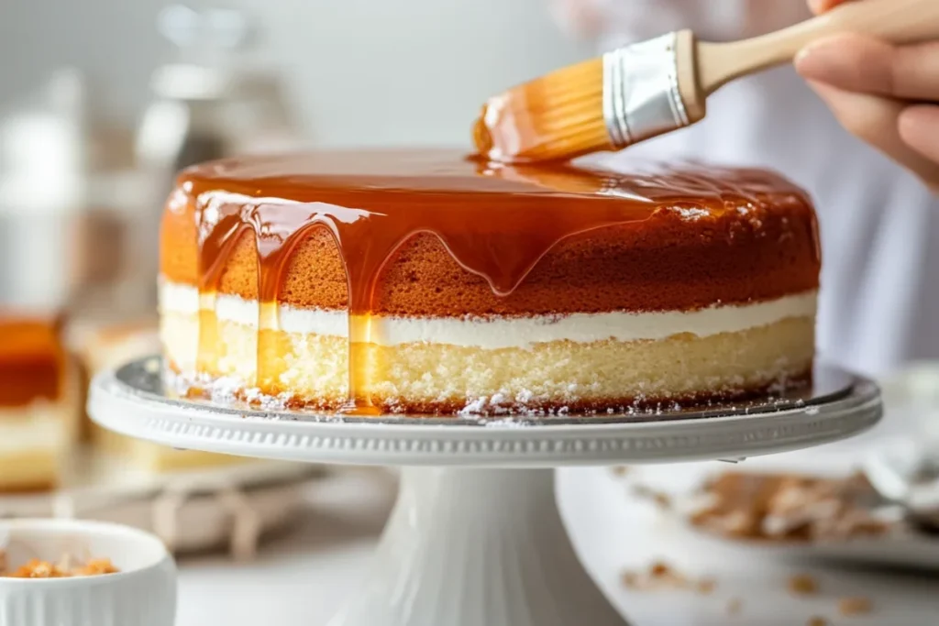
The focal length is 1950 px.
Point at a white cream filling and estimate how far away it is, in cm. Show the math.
Position in the image: (502, 327)
Edges: (160, 304), (812, 313)
Size in the image = √((812 - 160)² + (313 - 304)²) = 652 px
Actual size ≈ 21.2 cm
Distance = focal length · actual size / size in the image = 1950 · 21.2 / 652 = 63.4 cm
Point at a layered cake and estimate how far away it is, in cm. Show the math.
Position in the image: (483, 286)
Edges: (160, 281), (817, 286)
Size in the image = √((817 - 160)² + (286 - 281)²) = 657 px
Actual size ≈ 21.4 cm
Distance = focal length · actual size / size in the image = 1950 · 21.4 / 657 = 63.5 cm
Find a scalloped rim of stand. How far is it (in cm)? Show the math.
Position in the image: (477, 435)
Edges: (93, 419), (871, 424)
Size in the image = √((871 - 93)² + (424 - 419)²) = 778 px
Actual size ≈ 24.0 cm
Distance = focal length · actual size / size in the image = 1950 · 24.0 / 778 = 60.2 cm
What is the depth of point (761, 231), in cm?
65.7
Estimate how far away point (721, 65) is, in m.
0.645
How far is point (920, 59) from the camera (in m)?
0.621
